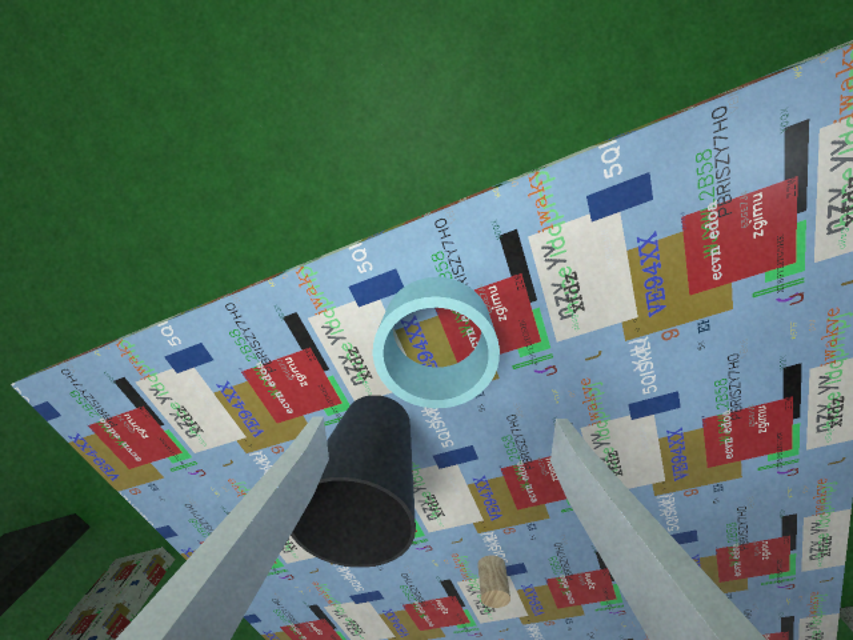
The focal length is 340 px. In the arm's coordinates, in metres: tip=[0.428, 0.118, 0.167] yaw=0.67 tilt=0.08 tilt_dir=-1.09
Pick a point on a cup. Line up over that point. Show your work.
Cup: pixel (359, 508)
Spot straight below the gripper: (441, 297)
Gap right in the picture ≈ -0.069 m
Gap up in the picture ≈ -0.166 m
Picture right, in the arm's axes = (cos(yaw), sin(yaw)) = (cos(0.67), sin(0.67)) = (0.784, 0.621)
Picture up, in the arm's axes = (-sin(yaw), cos(yaw)) = (-0.621, 0.784)
Move = gap right · picture right + gap up · picture up = -0.069 · (0.784, 0.621) + (-0.166) · (-0.621, 0.784) = (0.049, -0.173) m
Target = tip + move = (0.428, 0.118) + (0.049, -0.173) = (0.477, -0.055) m
Distance to move = √(0.049² + (-0.173)²) = 0.180 m
Lined up already (within 0.02 m)? 0.180 ≥ 0.02, so no
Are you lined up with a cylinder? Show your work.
Cylinder: pixel (493, 582)
Spot straight below the gripper: (441, 297)
Gap right in the picture ≈ 0.059 m
Gap up in the picture ≈ -0.323 m
Picture right, in the arm's axes = (cos(yaw), sin(yaw)) = (cos(0.67), sin(0.67)) = (0.784, 0.621)
Picture up, in the arm's axes = (-sin(yaw), cos(yaw)) = (-0.621, 0.784)
Move = gap right · picture right + gap up · picture up = 0.059 · (0.784, 0.621) + (-0.323) · (-0.621, 0.784) = (0.247, -0.217) m
Target = tip + move = (0.428, 0.118) + (0.247, -0.217) = (0.675, -0.099) m
Distance to move = √(0.247² + (-0.217)²) = 0.329 m
Lined up (within 0.02 m)? 0.329 ≥ 0.02, so no
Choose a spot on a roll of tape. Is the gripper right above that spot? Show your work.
Roll of tape: pixel (433, 379)
Spot straight below the gripper: (441, 297)
Gap right in the picture ≈ -0.007 m
Gap up in the picture ≈ -0.066 m
Picture right, in the arm's axes = (cos(yaw), sin(yaw)) = (cos(0.67), sin(0.67)) = (0.784, 0.621)
Picture up, in the arm's axes = (-sin(yaw), cos(yaw)) = (-0.621, 0.784)
Move = gap right · picture right + gap up · picture up = -0.007 · (0.784, 0.621) + (-0.066) · (-0.621, 0.784) = (0.035, -0.056) m
Target = tip + move = (0.428, 0.118) + (0.035, -0.056) = (0.463, 0.062) m
Distance to move = √(0.035² + (-0.056)²) = 0.066 m
Lined up (within 0.02 m)? 0.066 ≥ 0.02, so no
